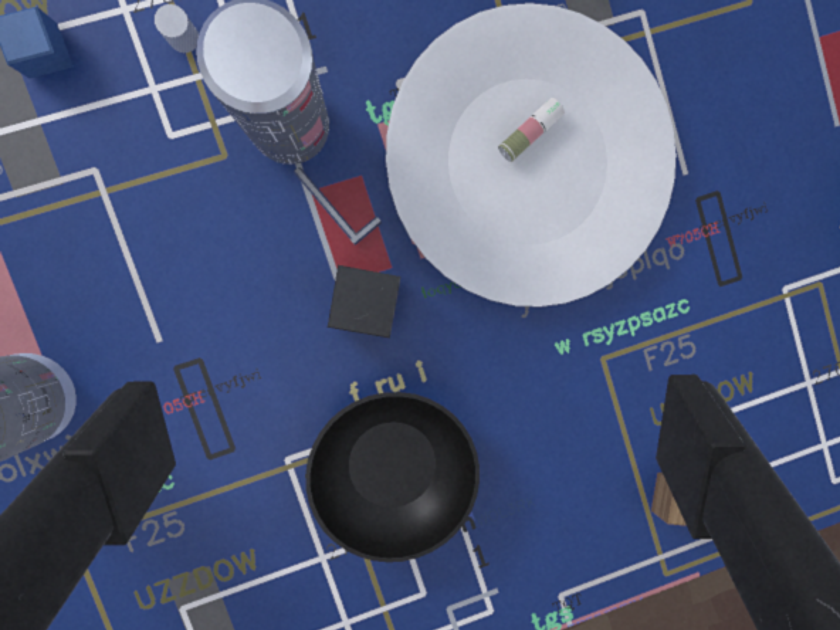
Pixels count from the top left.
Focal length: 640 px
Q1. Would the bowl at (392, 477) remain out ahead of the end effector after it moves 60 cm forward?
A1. No

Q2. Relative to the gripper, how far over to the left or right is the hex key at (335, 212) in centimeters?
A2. 7.2 cm to the left

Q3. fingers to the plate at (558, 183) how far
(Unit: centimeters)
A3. Approximately 35.0 cm

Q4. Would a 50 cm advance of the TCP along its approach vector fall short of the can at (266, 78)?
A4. No

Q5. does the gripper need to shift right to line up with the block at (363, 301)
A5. No

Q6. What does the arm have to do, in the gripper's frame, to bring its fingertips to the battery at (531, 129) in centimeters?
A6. 6.1 cm to the right; 1.1 cm up; 33.5 cm forward

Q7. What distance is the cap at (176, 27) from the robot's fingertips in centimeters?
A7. Approximately 36.7 cm

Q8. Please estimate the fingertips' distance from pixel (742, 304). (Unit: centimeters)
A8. Approximately 41.4 cm

